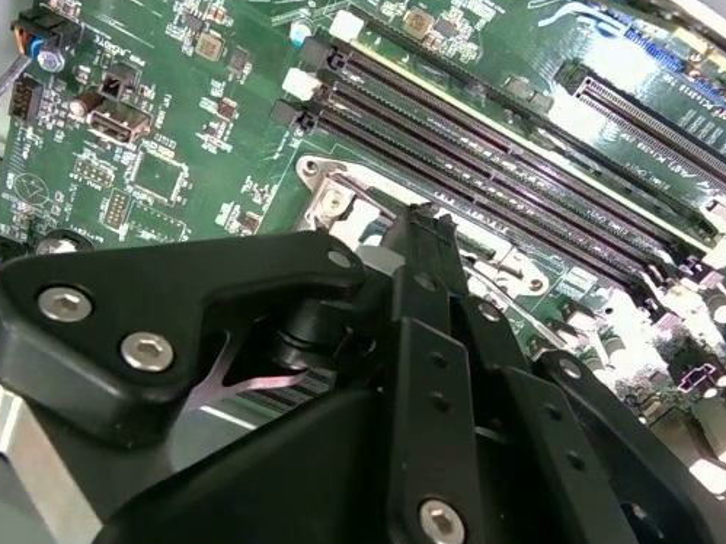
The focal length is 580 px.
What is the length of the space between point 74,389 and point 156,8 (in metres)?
0.14

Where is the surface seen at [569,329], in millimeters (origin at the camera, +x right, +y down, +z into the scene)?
(80, 22, 222)

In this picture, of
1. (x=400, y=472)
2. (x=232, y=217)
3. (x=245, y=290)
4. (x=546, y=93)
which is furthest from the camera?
(x=232, y=217)

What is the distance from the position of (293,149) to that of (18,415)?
0.14 metres

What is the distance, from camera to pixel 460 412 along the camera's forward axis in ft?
0.27

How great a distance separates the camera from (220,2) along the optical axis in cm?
17.2

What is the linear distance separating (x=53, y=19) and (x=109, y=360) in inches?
5.84

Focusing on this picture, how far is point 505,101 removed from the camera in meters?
0.18

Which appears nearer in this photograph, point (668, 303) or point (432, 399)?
point (432, 399)

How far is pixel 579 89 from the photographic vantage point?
16.8 cm

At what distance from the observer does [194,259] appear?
0.308ft

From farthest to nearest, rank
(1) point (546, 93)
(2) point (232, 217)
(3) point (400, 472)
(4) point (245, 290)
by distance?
(2) point (232, 217) > (1) point (546, 93) > (4) point (245, 290) > (3) point (400, 472)

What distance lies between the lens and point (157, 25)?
177 millimetres

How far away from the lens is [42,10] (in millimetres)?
175

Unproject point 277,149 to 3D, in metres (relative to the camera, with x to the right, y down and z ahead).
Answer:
(-0.029, -0.041, 0.195)

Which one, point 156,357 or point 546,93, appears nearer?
point 156,357

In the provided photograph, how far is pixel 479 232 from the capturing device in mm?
205

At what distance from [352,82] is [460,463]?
136mm

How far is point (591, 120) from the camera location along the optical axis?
18.2 centimetres

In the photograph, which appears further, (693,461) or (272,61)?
(693,461)

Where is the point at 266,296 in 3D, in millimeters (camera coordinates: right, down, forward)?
(-16, 4, 99)

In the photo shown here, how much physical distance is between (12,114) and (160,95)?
0.162ft

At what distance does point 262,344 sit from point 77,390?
0.145 feet
